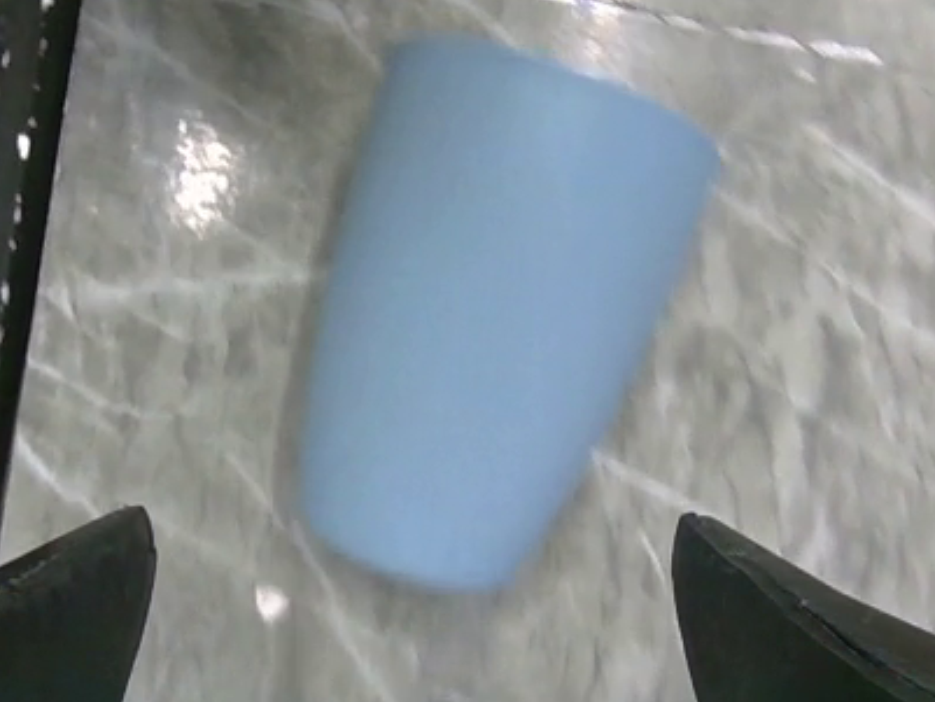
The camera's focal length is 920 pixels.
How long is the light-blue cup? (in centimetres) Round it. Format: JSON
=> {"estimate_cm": 11}
